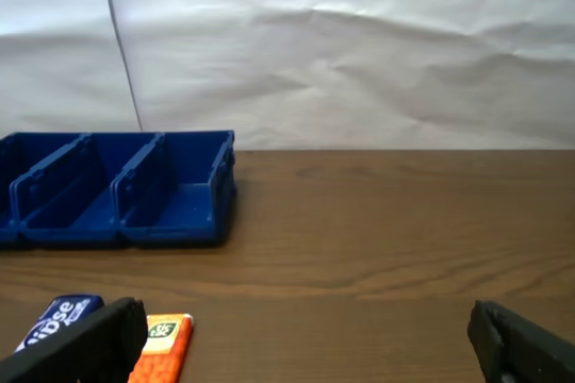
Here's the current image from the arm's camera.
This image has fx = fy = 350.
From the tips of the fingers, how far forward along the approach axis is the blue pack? ~11.6 cm
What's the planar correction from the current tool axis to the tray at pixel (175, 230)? left by 14.6 cm, down by 13.1 cm
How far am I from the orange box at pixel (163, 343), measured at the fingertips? ~21.3 cm
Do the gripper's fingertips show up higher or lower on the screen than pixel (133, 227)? lower
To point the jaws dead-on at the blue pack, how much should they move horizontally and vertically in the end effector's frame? left by 20.0 cm, down by 13.9 cm
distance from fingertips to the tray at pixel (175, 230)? ~29.9 cm
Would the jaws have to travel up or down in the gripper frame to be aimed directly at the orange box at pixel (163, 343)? down
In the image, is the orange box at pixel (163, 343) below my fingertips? yes
